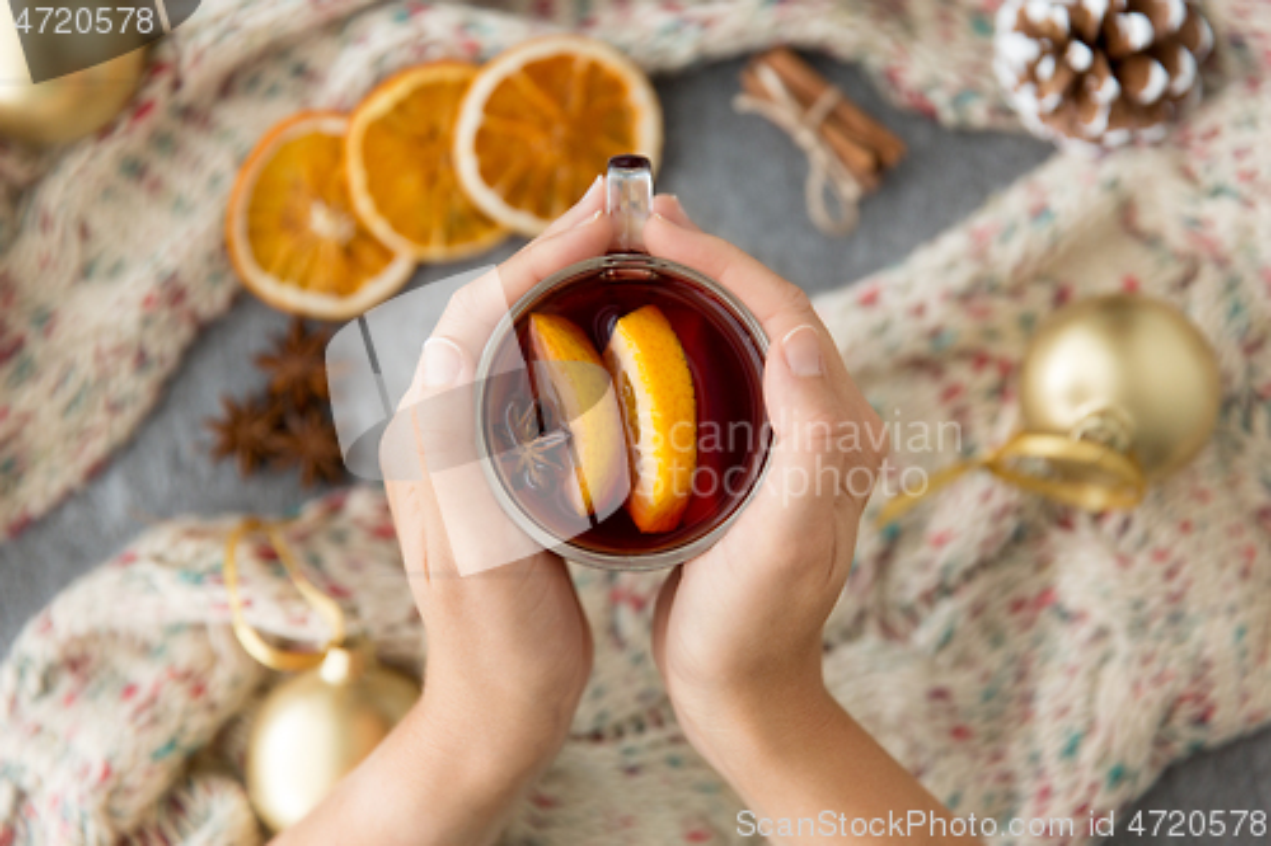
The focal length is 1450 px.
Operator: Estimate, in the real 3D scene, the distance from the cinnamon stick @ (x=840, y=110) to the glass mug @ (x=608, y=410). Round it. Don't use digits.
Robot: Twenty centimetres
Operator: wondering how long the glass mug is
Round it. Don't use digits.
Robot: Ten centimetres
Operator: Is the breadth of the star anise @ (x=298, y=367) smaller than 1.9 centimetres? (Y/N)
Robot: N
